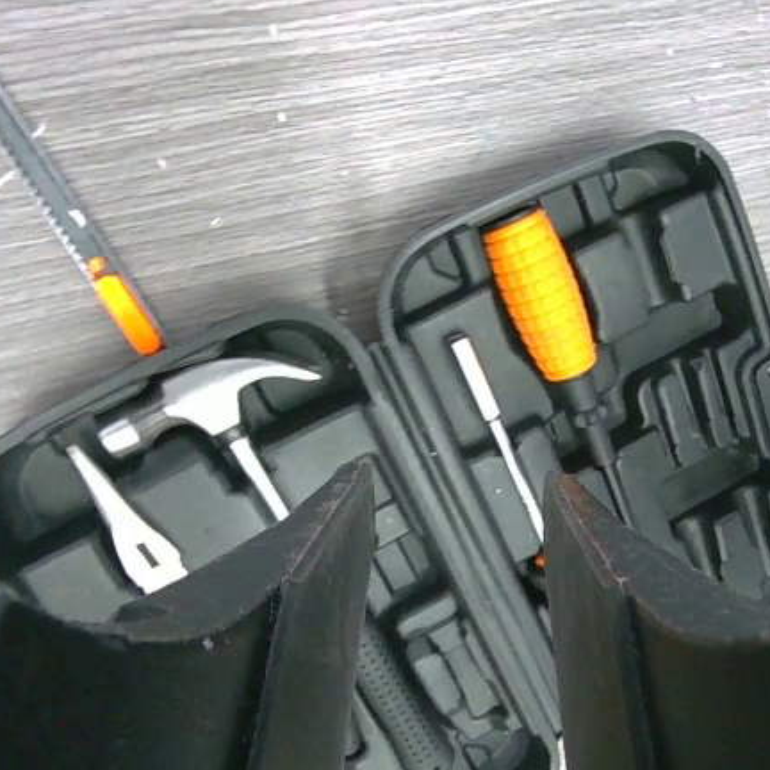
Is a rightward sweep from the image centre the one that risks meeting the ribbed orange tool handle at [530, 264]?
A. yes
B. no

A. yes

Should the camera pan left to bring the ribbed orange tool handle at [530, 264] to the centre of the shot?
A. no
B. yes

A. no

